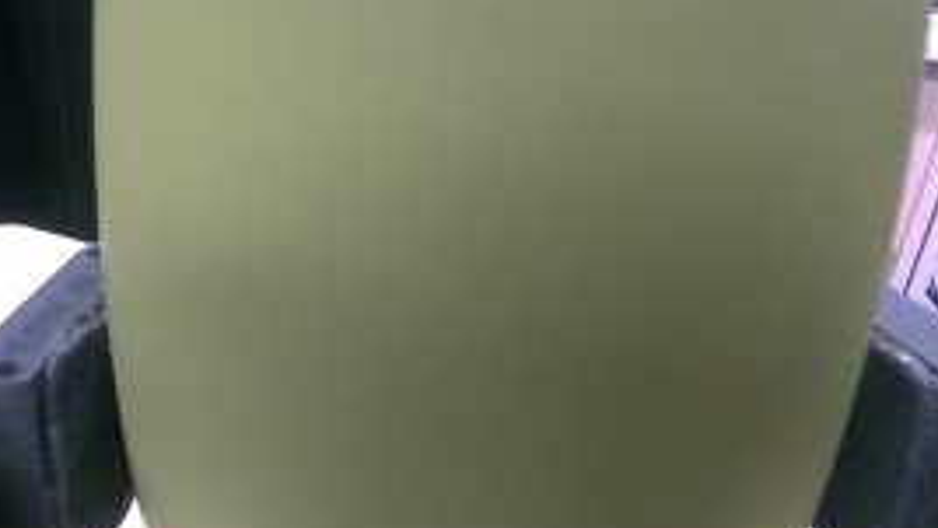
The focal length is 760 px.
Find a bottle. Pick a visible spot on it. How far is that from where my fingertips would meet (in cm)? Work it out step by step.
Where the fingertips would meet: at (436, 275), depth ≈ 11.2 cm
Bottle: at (512, 180), depth ≈ 4.9 cm
Ahead = object depth - fingertip depth = 4.9 - 11.2 = -6.3 cm
Right of the fingertips ≈ 0.0 cm
Down from the fingertips ≈ -1.1 cm
Distance = √(ahead² + right² + down²) = √((-6.3)² + 0.0² + (-1.1)²) = 6.4 cm
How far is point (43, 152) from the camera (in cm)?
150.7
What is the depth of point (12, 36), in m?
1.426
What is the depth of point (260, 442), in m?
0.060
